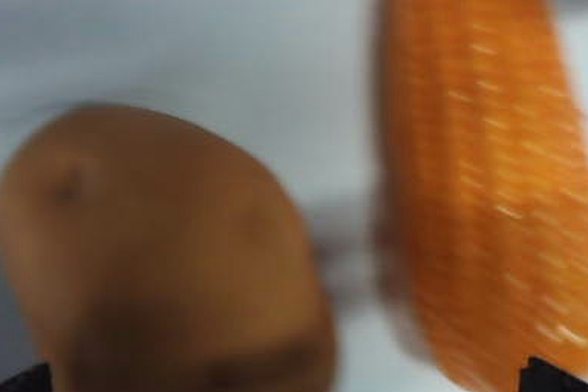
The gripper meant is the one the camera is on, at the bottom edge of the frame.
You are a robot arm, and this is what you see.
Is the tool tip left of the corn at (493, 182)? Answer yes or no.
yes

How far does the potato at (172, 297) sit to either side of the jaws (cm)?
left by 2.5 cm

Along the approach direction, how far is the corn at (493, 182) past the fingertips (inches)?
2.3 in

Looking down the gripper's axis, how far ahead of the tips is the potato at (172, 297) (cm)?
1.9 cm

